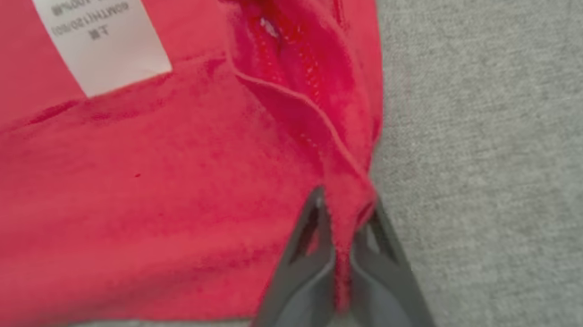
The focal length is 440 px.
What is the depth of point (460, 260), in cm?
9.7
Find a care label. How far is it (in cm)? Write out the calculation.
Pixel: (100, 26)
Edge pixels: (56, 48), (144, 8)
Apparent size = sqrt((144 - 56)**2 + (48 - 8)**2) = 97 px
Real size ~ 2.6 cm
Depth = focal length * real size / apparent size = 440 * 2.6 / 97 = 11.8 cm
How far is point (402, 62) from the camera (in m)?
0.128
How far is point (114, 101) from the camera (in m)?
0.137
